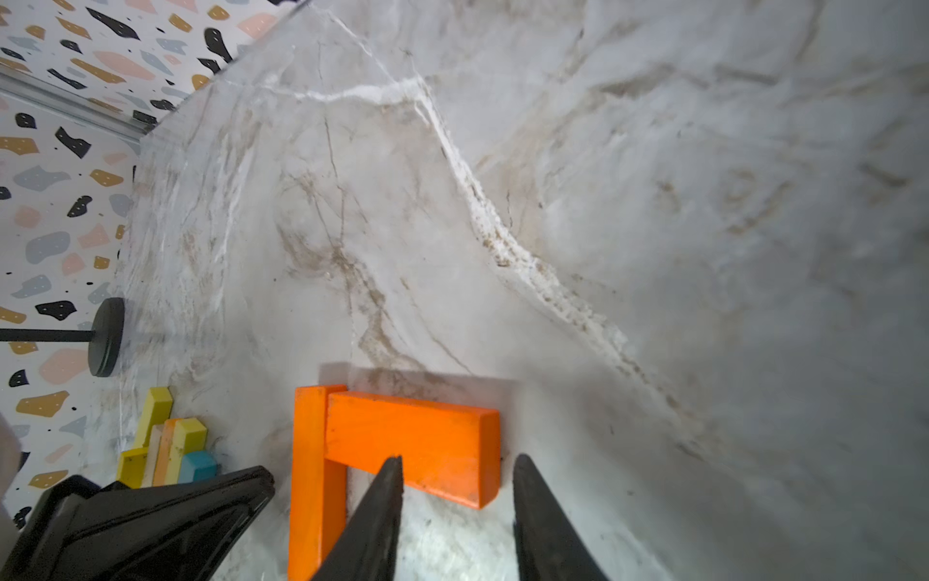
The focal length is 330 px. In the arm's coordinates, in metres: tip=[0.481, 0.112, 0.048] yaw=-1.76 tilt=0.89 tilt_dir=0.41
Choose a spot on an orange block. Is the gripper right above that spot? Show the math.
Orange block: at (443, 436)
Where the gripper would land: (493, 460)
Offset right in the picture: about -0.019 m
Offset up in the picture: about 0.005 m
Picture right, in the arm's axes = (cos(yaw), sin(yaw)) = (cos(-1.76), sin(-1.76)) = (-0.188, -0.982)
Picture up, in the arm's axes = (-sin(yaw), cos(yaw)) = (0.982, -0.188)
Move = offset right * picture right + offset up * picture up = -0.019 * (-0.188, -0.982) + 0.005 * (0.982, -0.188) = (0.008, 0.018) m
Target = tip + move = (0.481, 0.112) + (0.008, 0.018) = (0.489, 0.130) m
Length of the move = sqrt(0.008^2 + 0.018^2) = 0.01970 m
Lined up (within 0.02 m)? 0.01970 < 0.02, so yes
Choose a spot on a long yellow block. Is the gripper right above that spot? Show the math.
Long yellow block: at (156, 410)
Where the gripper would land: (493, 460)
Offset right in the picture: about -0.372 m
Offset up in the picture: about -0.010 m, ignoring height (the point only appears above the landing spot because of the viewpoint)
Picture right, in the arm's axes = (cos(yaw), sin(yaw)) = (cos(-1.76), sin(-1.76)) = (-0.188, -0.982)
Picture up, in the arm's axes = (-sin(yaw), cos(yaw)) = (0.982, -0.188)
Move = offset right * picture right + offset up * picture up = -0.372 * (-0.188, -0.982) + (-0.010) * (0.982, -0.188) = (0.060, 0.367) m
Target = tip + move = (0.481, 0.112) + (0.060, 0.367) = (0.541, 0.479) m
Length of the move = sqrt(0.060^2 + 0.367^2) = 0.372 m
Lined up (within 0.02 m)? 0.372 >= 0.02, so no
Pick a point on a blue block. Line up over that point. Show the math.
Blue block: at (198, 465)
Where the gripper would land: (493, 460)
Offset right in the picture: about -0.254 m
Offset up in the picture: about -0.039 m
Picture right, in the arm's axes = (cos(yaw), sin(yaw)) = (cos(-1.76), sin(-1.76)) = (-0.188, -0.982)
Picture up, in the arm's axes = (-sin(yaw), cos(yaw)) = (0.982, -0.188)
Move = offset right * picture right + offset up * picture up = -0.254 * (-0.188, -0.982) + (-0.039) * (0.982, -0.188) = (0.009, 0.257) m
Target = tip + move = (0.481, 0.112) + (0.009, 0.257) = (0.490, 0.369) m
Length of the move = sqrt(0.009^2 + 0.257^2) = 0.257 m
Lined up to begin with (within 0.02 m)? 0.257 >= 0.02, so no
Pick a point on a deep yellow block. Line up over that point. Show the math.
Deep yellow block: at (130, 468)
Where the gripper would land: (493, 460)
Offset right in the picture: about -0.373 m
Offset up in the picture: about -0.057 m
Picture right, in the arm's axes = (cos(yaw), sin(yaw)) = (cos(-1.76), sin(-1.76)) = (-0.188, -0.982)
Picture up, in the arm's axes = (-sin(yaw), cos(yaw)) = (0.982, -0.188)
Move = offset right * picture right + offset up * picture up = -0.373 * (-0.188, -0.982) + (-0.057) * (0.982, -0.188) = (0.014, 0.377) m
Target = tip + move = (0.481, 0.112) + (0.014, 0.377) = (0.495, 0.489) m
Length of the move = sqrt(0.014^2 + 0.377^2) = 0.377 m
Lined up to begin with (within 0.02 m)? 0.377 >= 0.02, so no
